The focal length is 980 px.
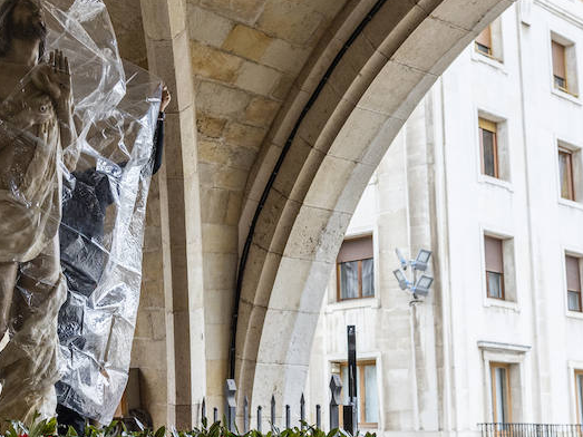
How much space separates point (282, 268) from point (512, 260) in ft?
32.1

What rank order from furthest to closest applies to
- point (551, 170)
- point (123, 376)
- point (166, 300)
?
point (551, 170)
point (166, 300)
point (123, 376)

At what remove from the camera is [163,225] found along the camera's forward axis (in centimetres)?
590

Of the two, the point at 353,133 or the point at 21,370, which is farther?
the point at 353,133

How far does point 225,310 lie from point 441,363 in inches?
319

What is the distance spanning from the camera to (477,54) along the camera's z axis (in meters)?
15.6

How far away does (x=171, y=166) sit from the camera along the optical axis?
587 cm

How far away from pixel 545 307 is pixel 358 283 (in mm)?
2962

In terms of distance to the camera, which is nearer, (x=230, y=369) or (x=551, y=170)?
(x=230, y=369)

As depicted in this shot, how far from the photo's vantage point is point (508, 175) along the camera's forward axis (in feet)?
51.8

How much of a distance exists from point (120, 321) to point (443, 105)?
39.7ft

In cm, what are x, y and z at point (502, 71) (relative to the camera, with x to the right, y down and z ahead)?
(328, -230, 1593)

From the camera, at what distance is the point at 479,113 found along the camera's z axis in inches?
615

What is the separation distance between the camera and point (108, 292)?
312cm

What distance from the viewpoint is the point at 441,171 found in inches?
577

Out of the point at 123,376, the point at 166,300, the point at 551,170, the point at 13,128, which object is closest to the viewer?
the point at 13,128

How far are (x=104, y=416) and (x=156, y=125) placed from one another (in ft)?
3.38

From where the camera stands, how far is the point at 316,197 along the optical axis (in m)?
6.52

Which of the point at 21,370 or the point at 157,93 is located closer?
the point at 21,370

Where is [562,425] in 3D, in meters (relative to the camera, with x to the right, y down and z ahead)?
(4.08, 3.14, 15.34)

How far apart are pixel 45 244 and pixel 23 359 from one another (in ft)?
1.07

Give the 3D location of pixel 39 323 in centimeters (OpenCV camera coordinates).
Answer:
(-70, 29, 269)

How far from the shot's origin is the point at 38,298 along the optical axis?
2.68 m
